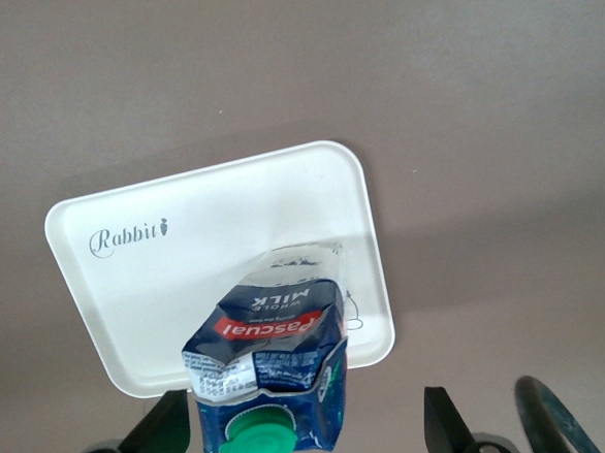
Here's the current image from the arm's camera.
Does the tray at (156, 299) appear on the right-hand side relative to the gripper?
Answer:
no
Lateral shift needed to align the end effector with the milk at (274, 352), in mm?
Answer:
14 left
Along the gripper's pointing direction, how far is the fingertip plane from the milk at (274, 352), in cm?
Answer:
0.9
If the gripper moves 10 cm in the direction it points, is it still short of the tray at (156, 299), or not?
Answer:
yes
